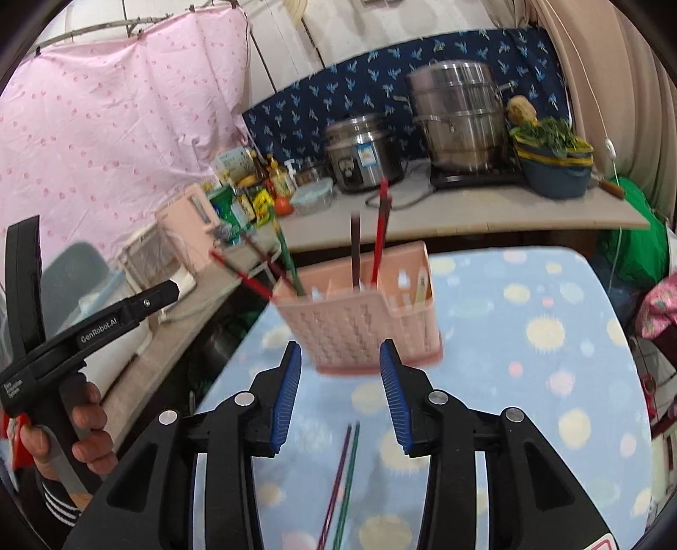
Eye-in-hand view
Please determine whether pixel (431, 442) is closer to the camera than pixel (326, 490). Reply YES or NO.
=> YES
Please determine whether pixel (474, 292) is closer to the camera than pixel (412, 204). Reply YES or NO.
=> YES
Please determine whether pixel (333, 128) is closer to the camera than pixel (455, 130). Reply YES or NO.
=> NO
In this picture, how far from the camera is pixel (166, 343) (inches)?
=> Depth: 18.7 inches.
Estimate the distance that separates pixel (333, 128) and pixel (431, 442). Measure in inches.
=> About 35.6 inches apart.
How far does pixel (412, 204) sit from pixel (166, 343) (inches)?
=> My estimate is 27.7 inches.
